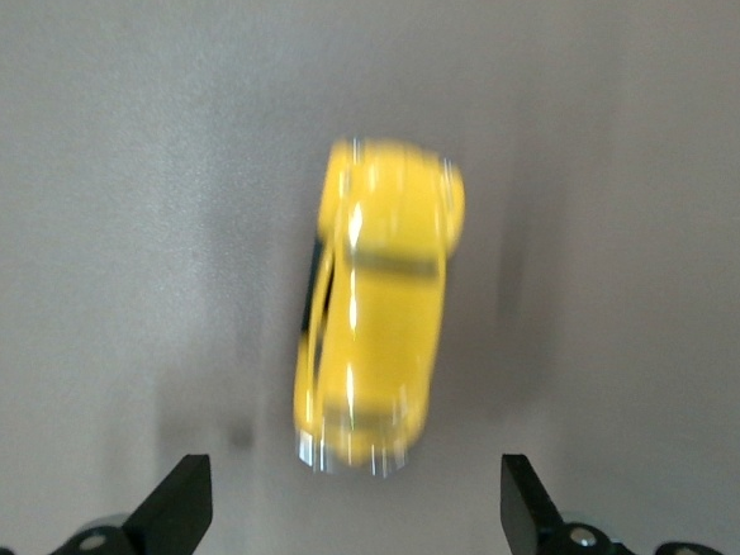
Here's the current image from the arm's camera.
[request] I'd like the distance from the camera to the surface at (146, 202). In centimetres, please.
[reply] It's about 16.8 cm away.
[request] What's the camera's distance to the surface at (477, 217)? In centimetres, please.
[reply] Roughly 18.2 cm from the viewpoint.
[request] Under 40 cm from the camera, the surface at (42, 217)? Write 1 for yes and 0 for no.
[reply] 1
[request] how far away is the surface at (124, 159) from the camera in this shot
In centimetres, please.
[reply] About 16.6 cm from the camera.
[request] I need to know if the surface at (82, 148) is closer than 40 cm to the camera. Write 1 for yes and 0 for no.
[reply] 1
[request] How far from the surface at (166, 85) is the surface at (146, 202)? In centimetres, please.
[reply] approx 3.9 cm
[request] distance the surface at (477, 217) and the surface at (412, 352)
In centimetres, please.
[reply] Roughly 6.4 cm.
